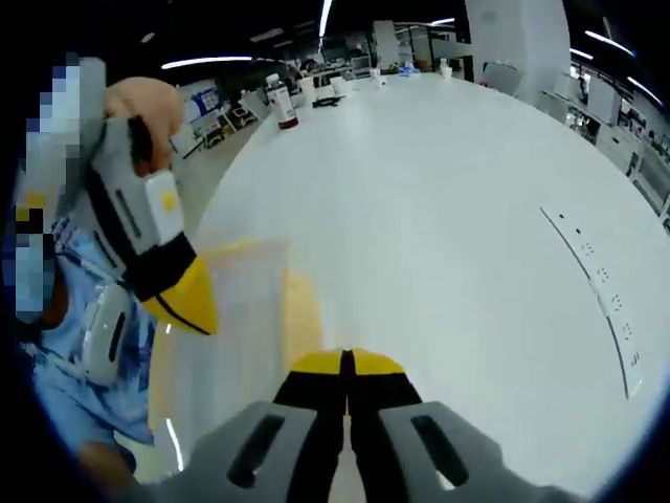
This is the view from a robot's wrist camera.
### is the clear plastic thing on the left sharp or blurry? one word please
blurry

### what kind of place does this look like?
an office or lab

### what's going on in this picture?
a person holding a gripper with yellow tips is beside a long white table in an office-like room, seen from another similar gripper with a clear plastic item nearby.

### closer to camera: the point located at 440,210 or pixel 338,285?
Pixel 338,285.

